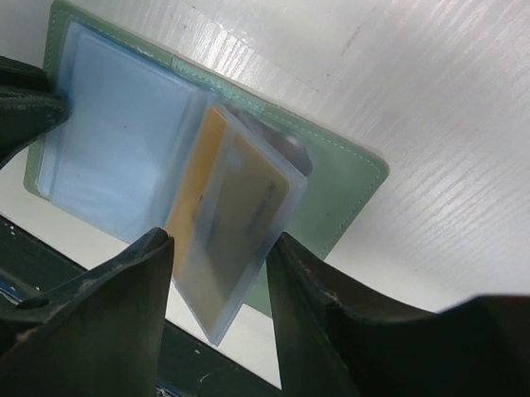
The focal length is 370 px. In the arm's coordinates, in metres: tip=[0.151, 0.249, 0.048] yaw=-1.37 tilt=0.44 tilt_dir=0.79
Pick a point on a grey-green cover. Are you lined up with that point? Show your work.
Grey-green cover: at (347, 175)
Spot straight below the gripper: (218, 232)
Error right in the image ≈ 0.047 m
Error up in the image ≈ 0.017 m
Image right, in the arm's axes = (cos(yaw), sin(yaw)) = (cos(-1.37), sin(-1.37)) = (0.199, -0.980)
Image up, in the arm's axes = (-sin(yaw), cos(yaw)) = (0.980, 0.199)
Move = error right × image right + error up × image up = 0.047 × (0.199, -0.980) + 0.017 × (0.980, 0.199) = (0.026, -0.043) m
Goal = tip + move = (0.151, 0.249) + (0.026, -0.043) = (0.177, 0.206) m
Distance to move = √(0.026² + (-0.043)²) = 0.050 m
Lined up (within 0.02 m)? 0.050 ≥ 0.02, so no
